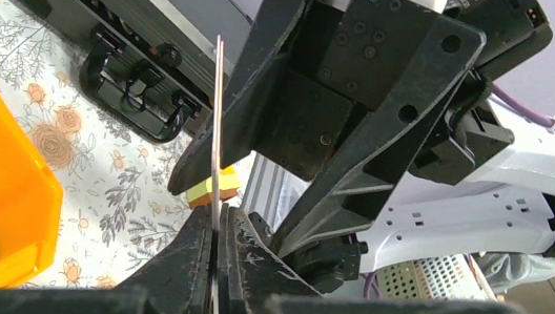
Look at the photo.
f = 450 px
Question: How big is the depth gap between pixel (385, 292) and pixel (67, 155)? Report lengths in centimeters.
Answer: 50.6

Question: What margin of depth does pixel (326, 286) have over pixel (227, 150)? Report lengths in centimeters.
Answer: 27.6

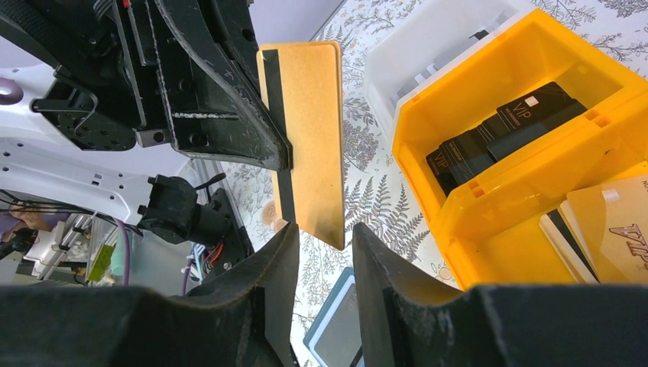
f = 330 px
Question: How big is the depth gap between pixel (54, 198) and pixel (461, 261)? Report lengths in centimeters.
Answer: 14.2

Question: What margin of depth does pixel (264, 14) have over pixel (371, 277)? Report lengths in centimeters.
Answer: 61.3

